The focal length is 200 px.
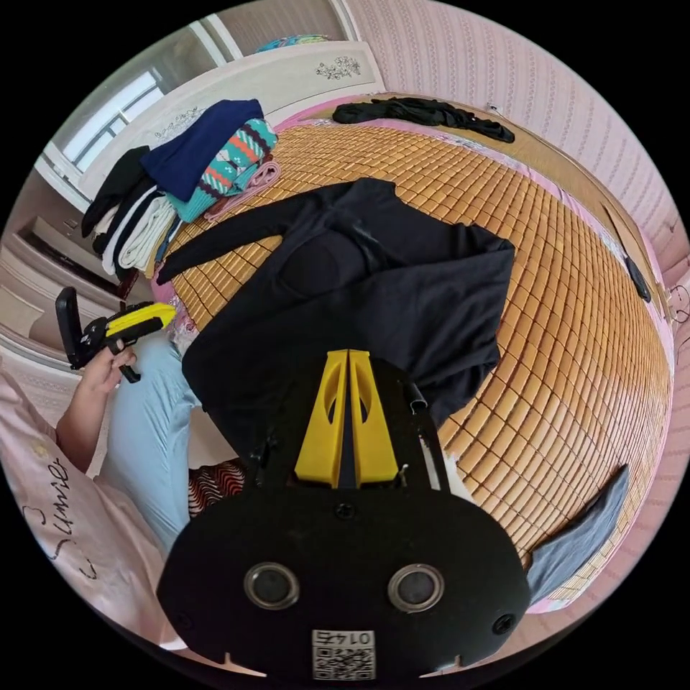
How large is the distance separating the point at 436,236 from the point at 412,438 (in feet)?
1.035

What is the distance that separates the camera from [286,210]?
330 millimetres

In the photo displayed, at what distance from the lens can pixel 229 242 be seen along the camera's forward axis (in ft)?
1.131

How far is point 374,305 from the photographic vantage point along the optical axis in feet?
0.797

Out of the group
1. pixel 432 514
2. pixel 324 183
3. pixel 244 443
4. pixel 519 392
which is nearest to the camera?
pixel 432 514

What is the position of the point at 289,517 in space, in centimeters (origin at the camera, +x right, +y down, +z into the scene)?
(-1.5, 4.4, 4.1)

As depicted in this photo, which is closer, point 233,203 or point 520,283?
point 520,283

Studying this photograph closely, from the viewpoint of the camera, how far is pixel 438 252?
26.0cm

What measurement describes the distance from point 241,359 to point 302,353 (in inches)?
3.90

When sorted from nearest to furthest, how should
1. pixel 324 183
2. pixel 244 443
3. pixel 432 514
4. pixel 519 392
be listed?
pixel 432 514
pixel 519 392
pixel 244 443
pixel 324 183

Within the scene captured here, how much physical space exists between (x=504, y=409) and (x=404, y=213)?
13.17 inches

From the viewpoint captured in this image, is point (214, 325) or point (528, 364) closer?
point (528, 364)

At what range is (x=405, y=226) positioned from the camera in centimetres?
28.2

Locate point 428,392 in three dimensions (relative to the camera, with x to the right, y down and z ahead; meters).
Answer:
(0.091, 0.046, 0.211)

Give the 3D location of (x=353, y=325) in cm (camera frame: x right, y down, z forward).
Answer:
(0.8, -3.2, 24.4)

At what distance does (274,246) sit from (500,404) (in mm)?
417

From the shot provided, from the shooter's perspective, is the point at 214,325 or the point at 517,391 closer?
the point at 517,391

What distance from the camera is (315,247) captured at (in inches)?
11.14

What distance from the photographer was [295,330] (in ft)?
0.858

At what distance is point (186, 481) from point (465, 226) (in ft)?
2.283

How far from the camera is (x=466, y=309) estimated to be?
0.222m

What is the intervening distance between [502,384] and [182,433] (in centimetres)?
54.7

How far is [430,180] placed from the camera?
12.06 inches
